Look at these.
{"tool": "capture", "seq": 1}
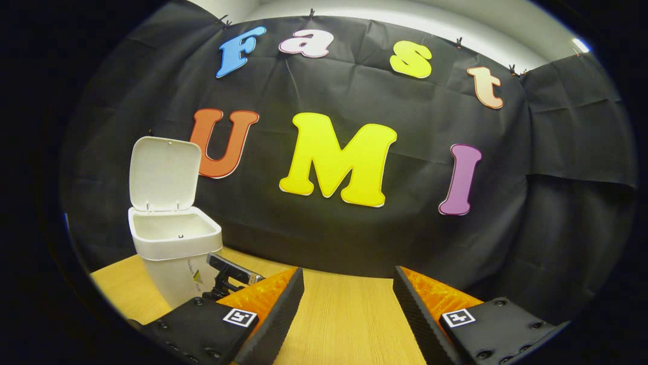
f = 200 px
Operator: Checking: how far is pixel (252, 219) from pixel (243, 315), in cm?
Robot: ~66.4 centimetres
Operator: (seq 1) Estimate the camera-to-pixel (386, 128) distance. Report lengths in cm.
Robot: ~63.9 centimetres
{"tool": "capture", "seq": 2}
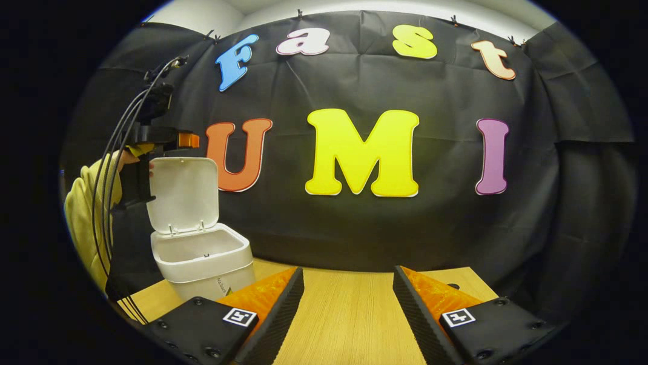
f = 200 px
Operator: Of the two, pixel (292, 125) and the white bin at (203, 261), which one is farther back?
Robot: pixel (292, 125)
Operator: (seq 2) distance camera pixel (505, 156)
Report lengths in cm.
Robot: ~48.2 centimetres
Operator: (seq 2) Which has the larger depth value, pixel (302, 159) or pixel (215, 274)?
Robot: pixel (302, 159)
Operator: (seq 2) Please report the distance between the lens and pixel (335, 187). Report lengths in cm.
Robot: ~62.7 centimetres
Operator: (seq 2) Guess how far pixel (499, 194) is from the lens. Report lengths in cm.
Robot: ~50.1 centimetres
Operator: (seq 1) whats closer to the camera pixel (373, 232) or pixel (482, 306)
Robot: pixel (482, 306)
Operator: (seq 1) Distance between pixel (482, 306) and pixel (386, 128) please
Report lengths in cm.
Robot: ~67.2 centimetres
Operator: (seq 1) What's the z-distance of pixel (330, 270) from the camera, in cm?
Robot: ~70.5 centimetres
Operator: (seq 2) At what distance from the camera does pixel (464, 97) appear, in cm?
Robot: ~51.3 centimetres
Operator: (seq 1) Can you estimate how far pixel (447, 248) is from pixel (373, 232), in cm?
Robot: ~34.6 centimetres
